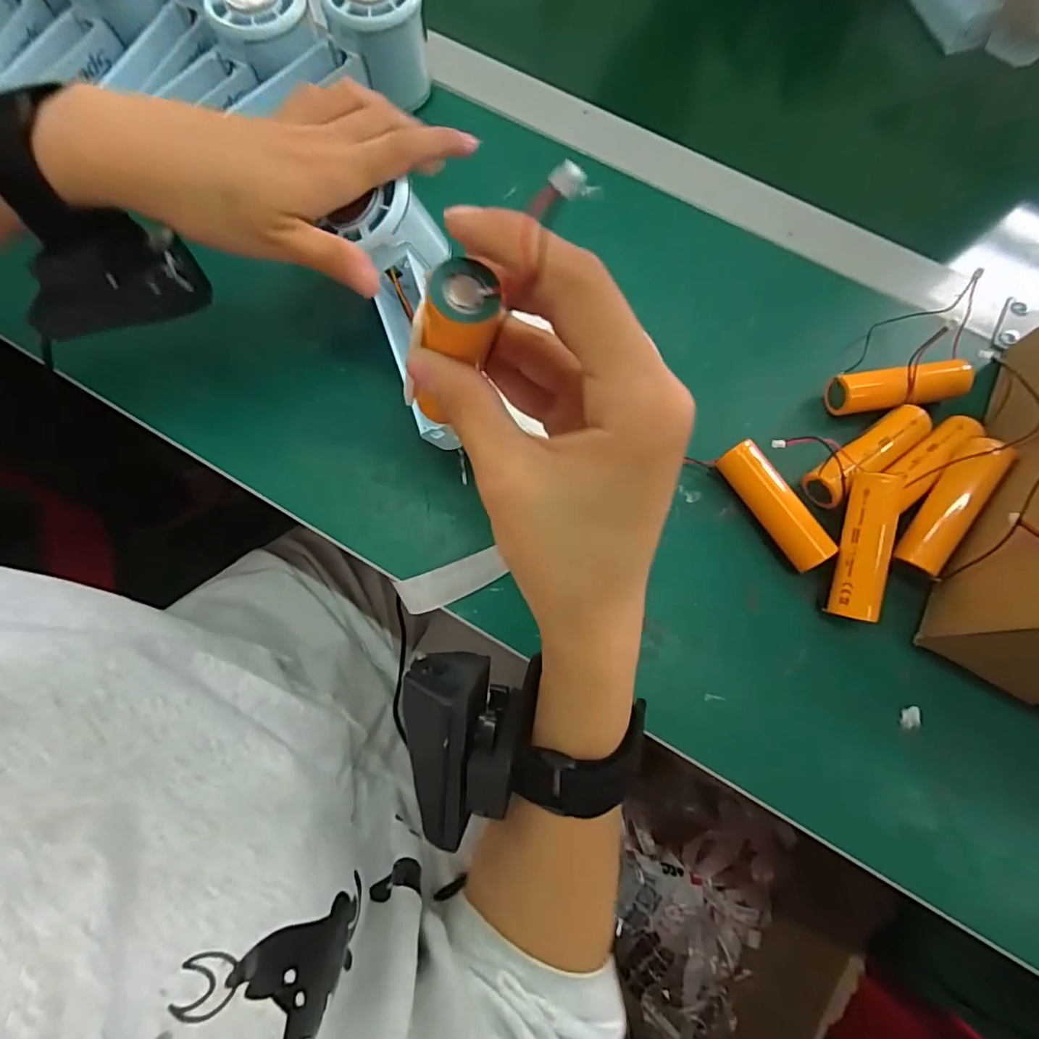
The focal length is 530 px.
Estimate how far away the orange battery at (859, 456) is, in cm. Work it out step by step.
Edges: (810, 499), (925, 410)
Physical size ≈ 7.7 cm
Apparent size = √((925 - 810)² + (499 - 410)²) = 145 px
Depth = focal length × physical size / apparent size = 530 × 7.7 / 145 = 28.1 cm
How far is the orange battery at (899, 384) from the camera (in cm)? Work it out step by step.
Edges: (823, 398), (974, 377)
Physical size ≈ 8.5 cm
Apparent size = √((974 - 823)² + (398 - 377)²) = 152 px
Depth = focal length × physical size / apparent size = 530 × 8.5 / 152 = 29.6 cm
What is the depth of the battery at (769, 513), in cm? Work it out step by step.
Edges: (730, 448), (821, 565)
Physical size ≈ 7.7 cm
Apparent size = √((821 - 730)² + (565 - 448)²) = 148 px
Depth = focal length × physical size / apparent size = 530 × 7.7 / 148 = 27.6 cm
